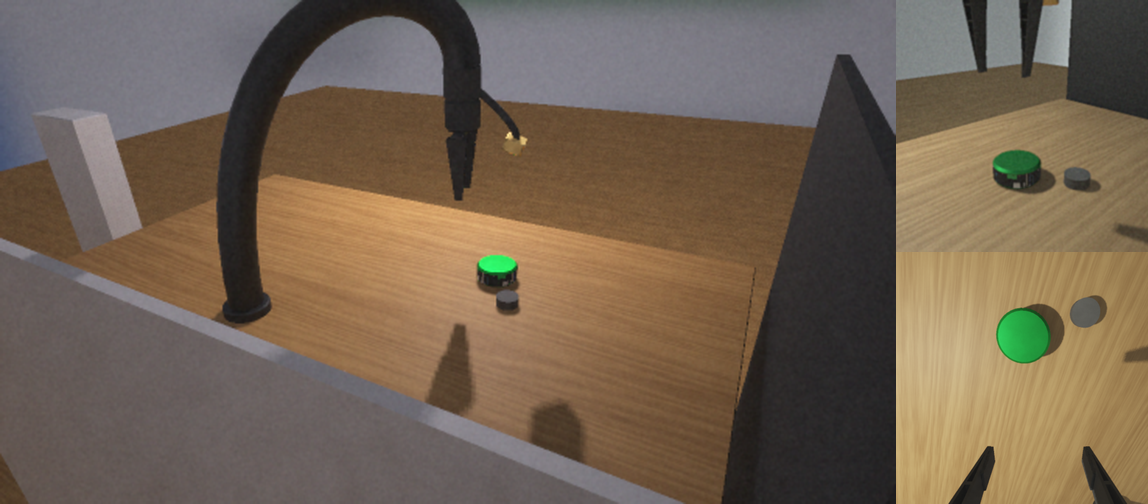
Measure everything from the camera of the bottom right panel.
- Which way, up or down in its own camera frame, should the end effector shift to point directly at the can?
- Up
- Should the gripper go up or down in the onboard camera view so it's aimed squarely at the cap?
- Up
- Compute the distance along the gripper's forward axis from the finger tips to the cap. Measure in centimeters.
- 17.5 cm
- remaining fingertip advance to the can in centimeters?
- 15.9 cm
- In order to align with the can, should the arm translate left or right?
- Left
- How much lateral travel brings the tool tip in line with the cap in centimeters?
- 7.2 cm right
